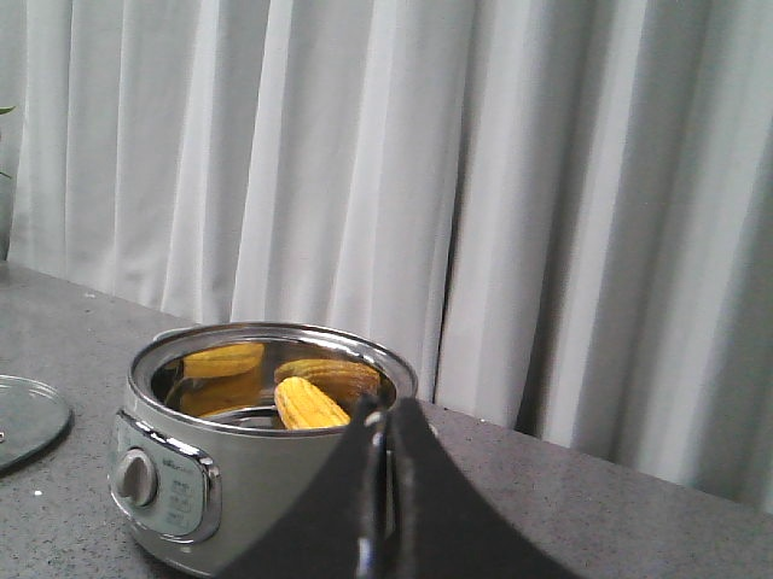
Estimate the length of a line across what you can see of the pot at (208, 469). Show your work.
Physical size ~ 25.3 cm
Edge pixels: (124, 515), (325, 328)
Apparent size = sqrt((325 - 124)**2 + (515 - 328)**2) = 275 px
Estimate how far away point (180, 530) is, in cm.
40.2
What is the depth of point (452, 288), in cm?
78.1
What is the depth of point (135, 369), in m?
0.47
